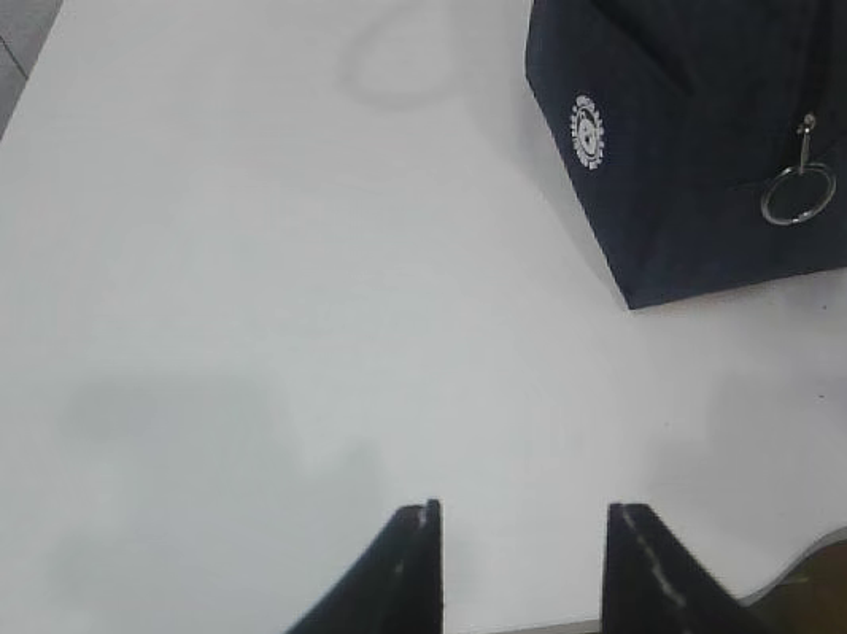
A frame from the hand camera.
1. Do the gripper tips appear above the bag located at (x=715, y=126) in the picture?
no
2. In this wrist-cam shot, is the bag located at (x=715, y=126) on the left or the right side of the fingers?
right
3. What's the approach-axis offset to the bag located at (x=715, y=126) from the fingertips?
207 mm
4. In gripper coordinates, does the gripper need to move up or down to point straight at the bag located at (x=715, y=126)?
up
